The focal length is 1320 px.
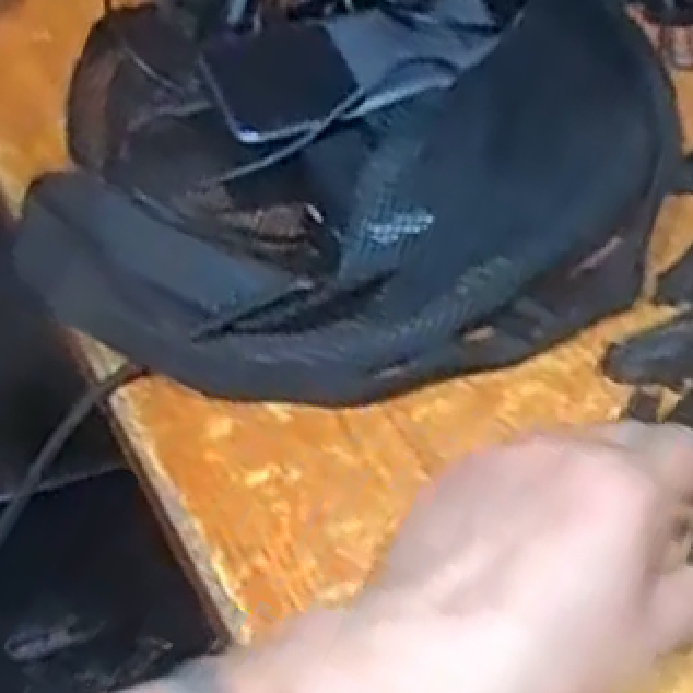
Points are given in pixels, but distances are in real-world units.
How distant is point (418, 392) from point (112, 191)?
149 mm

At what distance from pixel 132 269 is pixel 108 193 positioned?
0.043 m

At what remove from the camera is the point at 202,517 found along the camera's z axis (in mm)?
467

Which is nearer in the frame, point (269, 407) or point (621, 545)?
point (621, 545)

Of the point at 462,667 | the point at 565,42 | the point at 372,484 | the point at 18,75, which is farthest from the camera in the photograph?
the point at 18,75

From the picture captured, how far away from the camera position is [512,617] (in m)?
0.347

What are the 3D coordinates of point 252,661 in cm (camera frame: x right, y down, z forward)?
(-2.4, 8.0, 33.6)

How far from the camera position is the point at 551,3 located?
0.602 metres

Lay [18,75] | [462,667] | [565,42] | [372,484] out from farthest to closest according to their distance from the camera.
[18,75] > [565,42] > [372,484] > [462,667]

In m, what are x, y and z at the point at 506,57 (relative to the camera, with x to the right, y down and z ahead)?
(0.065, -0.117, 0.538)

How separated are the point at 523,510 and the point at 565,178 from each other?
200 millimetres

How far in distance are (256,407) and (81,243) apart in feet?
0.308

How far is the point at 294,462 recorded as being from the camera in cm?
48.6

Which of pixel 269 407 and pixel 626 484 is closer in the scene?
pixel 626 484

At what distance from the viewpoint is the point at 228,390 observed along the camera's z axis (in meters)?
0.506

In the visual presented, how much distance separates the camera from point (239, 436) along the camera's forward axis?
1.621ft

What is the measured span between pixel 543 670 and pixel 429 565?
43 mm

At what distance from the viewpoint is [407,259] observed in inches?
19.90

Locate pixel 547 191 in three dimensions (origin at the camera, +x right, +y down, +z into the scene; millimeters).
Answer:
(79, -61, 521)

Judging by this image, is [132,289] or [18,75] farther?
[18,75]

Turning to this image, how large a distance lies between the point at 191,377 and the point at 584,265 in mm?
161

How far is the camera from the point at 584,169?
0.527 metres

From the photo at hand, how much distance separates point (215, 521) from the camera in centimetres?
46.6
